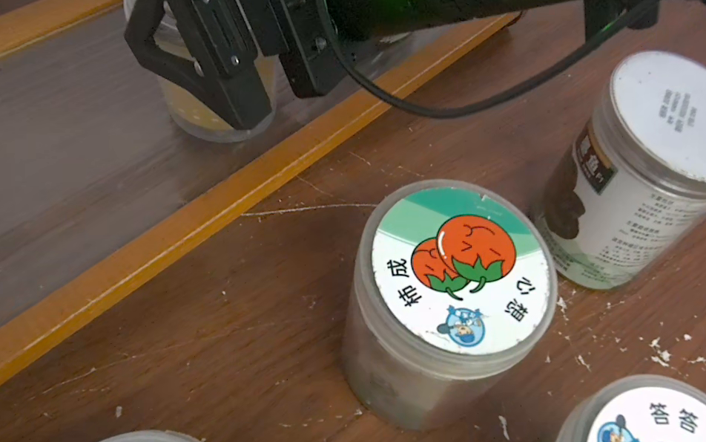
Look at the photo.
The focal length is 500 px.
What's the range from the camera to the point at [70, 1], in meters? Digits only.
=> 0.369
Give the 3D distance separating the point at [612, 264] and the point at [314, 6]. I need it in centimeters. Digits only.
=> 20.7
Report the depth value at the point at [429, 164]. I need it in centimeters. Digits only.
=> 34.3
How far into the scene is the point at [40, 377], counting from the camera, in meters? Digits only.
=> 0.242
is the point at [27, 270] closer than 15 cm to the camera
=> no
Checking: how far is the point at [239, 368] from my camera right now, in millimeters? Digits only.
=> 253
